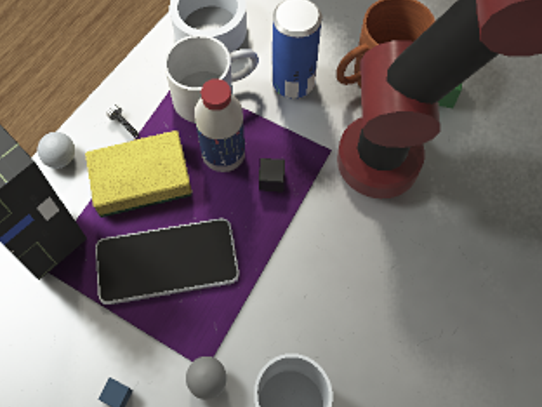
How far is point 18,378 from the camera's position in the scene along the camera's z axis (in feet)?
2.323

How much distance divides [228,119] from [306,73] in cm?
13.7

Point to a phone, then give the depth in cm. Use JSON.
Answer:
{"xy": [165, 261], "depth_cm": 74.5}

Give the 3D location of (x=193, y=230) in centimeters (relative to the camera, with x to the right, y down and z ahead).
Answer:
(-8.5, 2.9, 75.8)

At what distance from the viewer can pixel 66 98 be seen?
6.275 feet

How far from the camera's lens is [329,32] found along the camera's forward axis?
0.873 meters

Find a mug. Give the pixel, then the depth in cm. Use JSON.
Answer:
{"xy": [200, 66], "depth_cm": 83.3}

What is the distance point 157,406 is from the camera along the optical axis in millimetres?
700

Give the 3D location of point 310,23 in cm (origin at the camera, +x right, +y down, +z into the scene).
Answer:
(4.2, -19.1, 71.6)

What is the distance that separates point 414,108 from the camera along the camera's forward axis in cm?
61.9

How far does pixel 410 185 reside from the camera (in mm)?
777

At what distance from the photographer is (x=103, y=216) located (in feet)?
2.528

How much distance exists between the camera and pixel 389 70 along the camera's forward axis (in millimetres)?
634

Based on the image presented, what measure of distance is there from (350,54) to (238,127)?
155 mm
